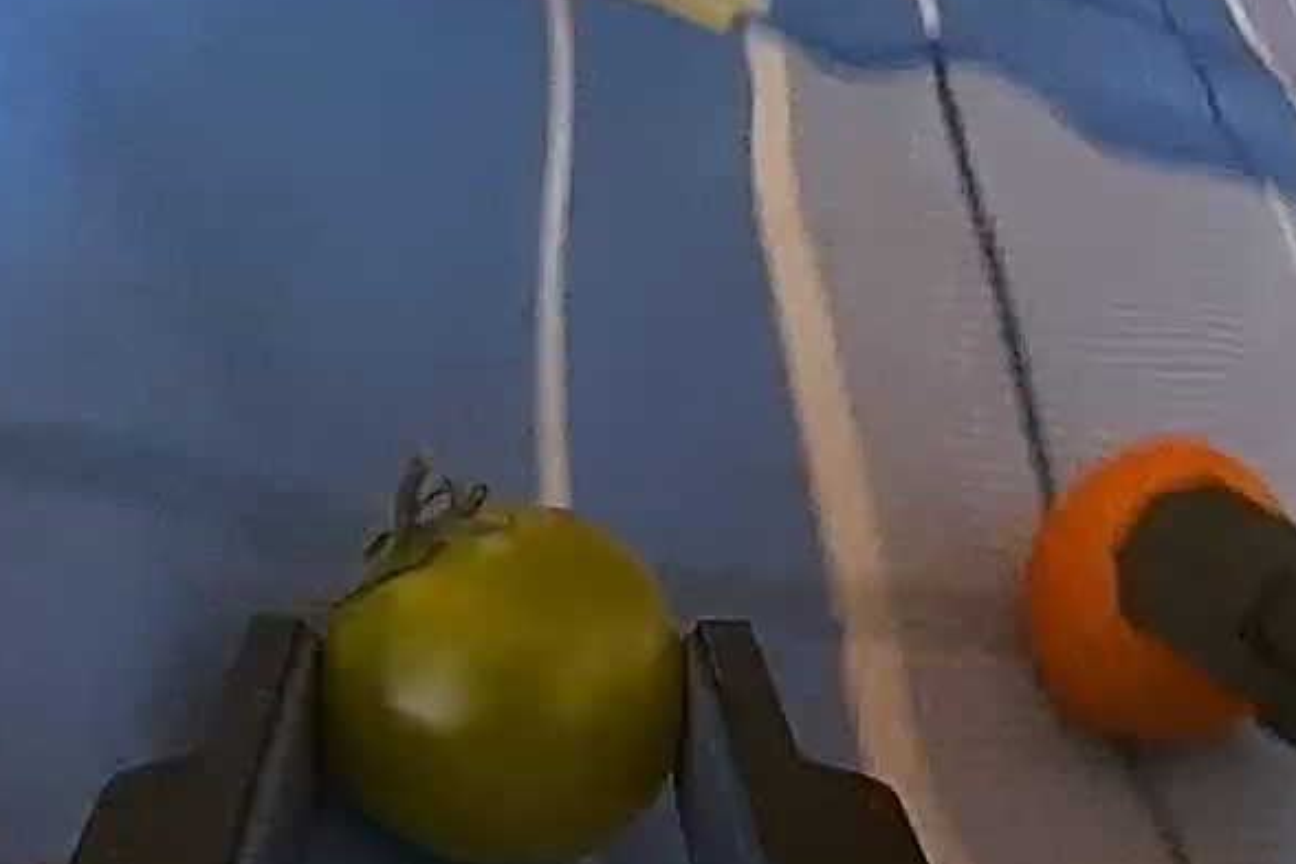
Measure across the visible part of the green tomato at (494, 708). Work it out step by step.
True span ~ 3.3 cm
Opposite edges: (444, 860), (561, 509)
Apparent span = sqrt((561 - 444)**2 + (860 - 509)**2) = 370 px
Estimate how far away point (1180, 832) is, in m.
0.154
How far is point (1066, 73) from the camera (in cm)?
25.9
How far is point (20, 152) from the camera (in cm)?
15.5
